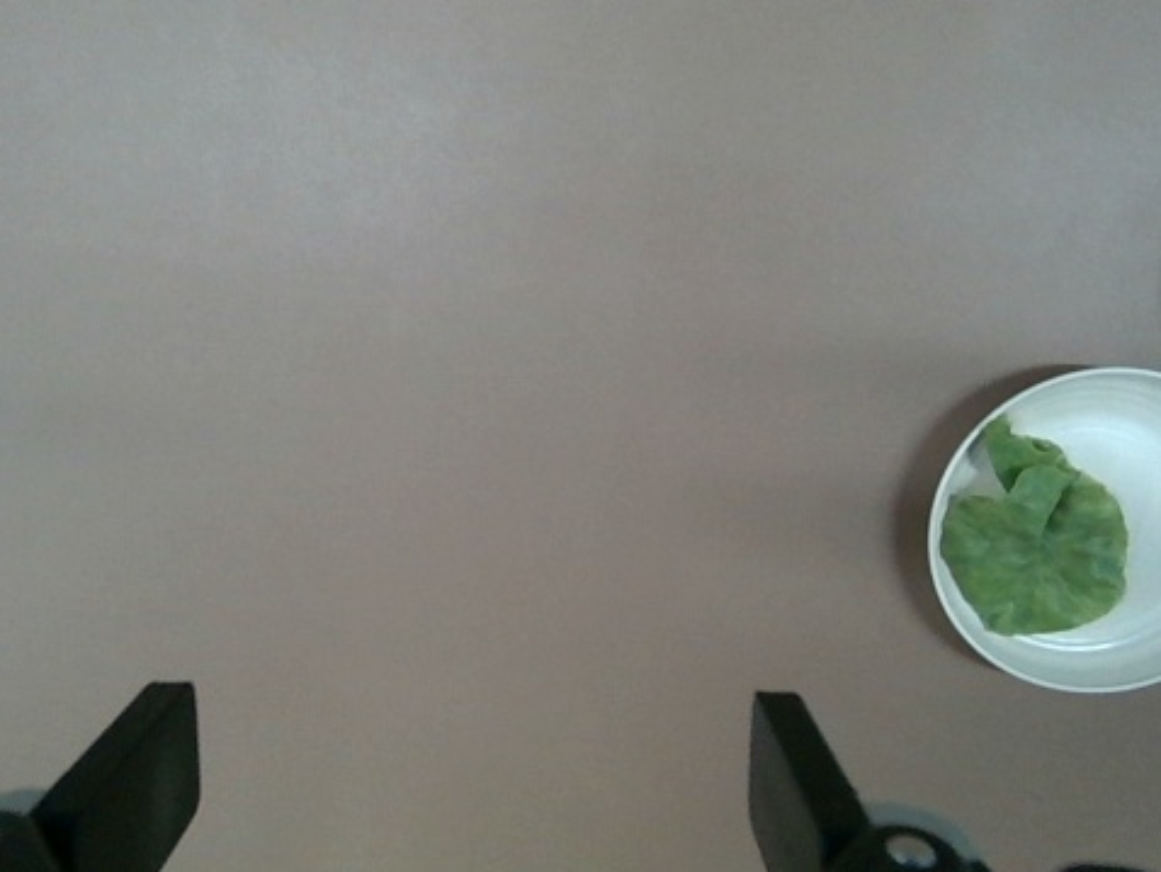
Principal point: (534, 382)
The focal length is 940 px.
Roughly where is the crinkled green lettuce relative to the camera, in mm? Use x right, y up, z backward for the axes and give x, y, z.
(299, -101, -556)
